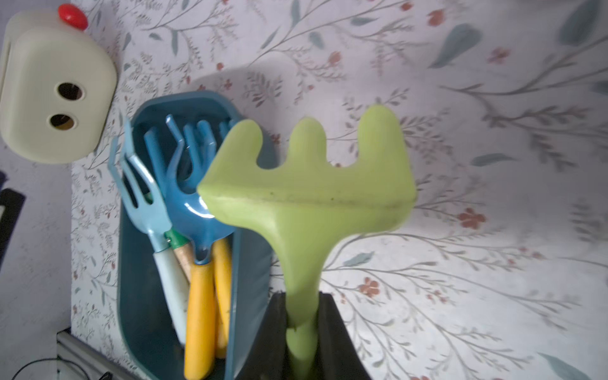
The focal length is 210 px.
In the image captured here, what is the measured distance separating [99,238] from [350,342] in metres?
0.502

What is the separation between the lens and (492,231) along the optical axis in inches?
5.60

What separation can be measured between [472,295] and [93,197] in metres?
0.571

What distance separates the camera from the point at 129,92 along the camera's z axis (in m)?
0.348

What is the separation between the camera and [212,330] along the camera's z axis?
0.636ft

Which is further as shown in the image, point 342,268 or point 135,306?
point 135,306

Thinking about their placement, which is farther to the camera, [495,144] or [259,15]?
[259,15]

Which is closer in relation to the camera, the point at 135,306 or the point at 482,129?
the point at 482,129

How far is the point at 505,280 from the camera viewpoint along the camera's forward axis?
0.456 ft

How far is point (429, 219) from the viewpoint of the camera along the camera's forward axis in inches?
6.23

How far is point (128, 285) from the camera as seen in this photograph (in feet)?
0.757

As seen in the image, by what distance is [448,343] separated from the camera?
0.500ft

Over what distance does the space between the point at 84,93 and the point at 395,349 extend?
20.16 inches

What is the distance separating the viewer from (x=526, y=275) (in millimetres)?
135

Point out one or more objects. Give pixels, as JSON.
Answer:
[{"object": "green rake", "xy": [306, 197]}]

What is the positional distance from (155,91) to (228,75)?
0.146m

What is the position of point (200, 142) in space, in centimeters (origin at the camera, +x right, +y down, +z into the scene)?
(-9.0, -3.6, 19.1)

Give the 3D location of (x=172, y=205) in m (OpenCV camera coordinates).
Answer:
(-0.113, 0.016, 0.187)
